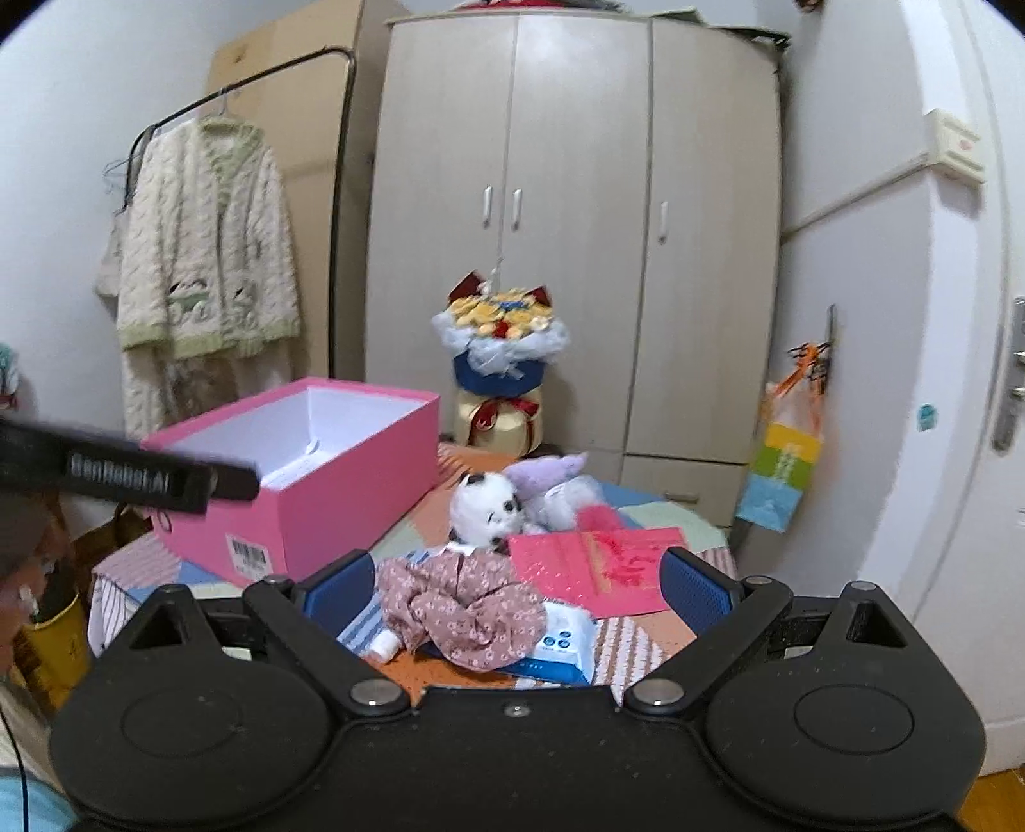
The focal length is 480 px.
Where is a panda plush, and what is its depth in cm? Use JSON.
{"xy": [487, 509], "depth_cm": 42.5}
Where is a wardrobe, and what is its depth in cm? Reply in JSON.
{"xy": [576, 224], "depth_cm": 107.2}
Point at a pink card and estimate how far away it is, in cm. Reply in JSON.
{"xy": [602, 566], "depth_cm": 40.9}
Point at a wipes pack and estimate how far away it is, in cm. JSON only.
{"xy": [564, 643], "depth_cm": 30.3}
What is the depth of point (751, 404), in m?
1.150
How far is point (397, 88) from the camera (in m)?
0.994
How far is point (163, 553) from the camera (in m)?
0.374
